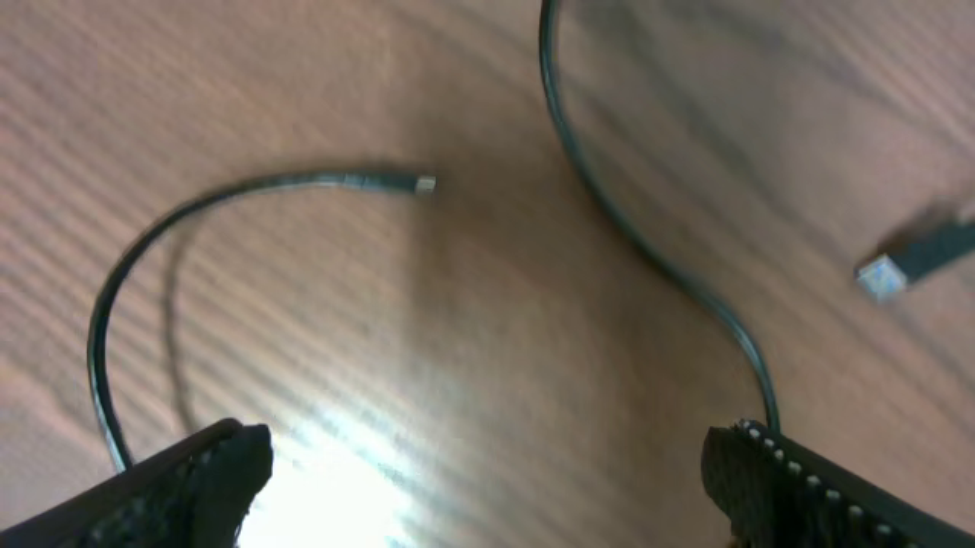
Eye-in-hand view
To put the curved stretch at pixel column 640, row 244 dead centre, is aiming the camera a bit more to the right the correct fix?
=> Yes.
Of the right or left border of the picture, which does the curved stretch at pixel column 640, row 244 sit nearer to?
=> Right.
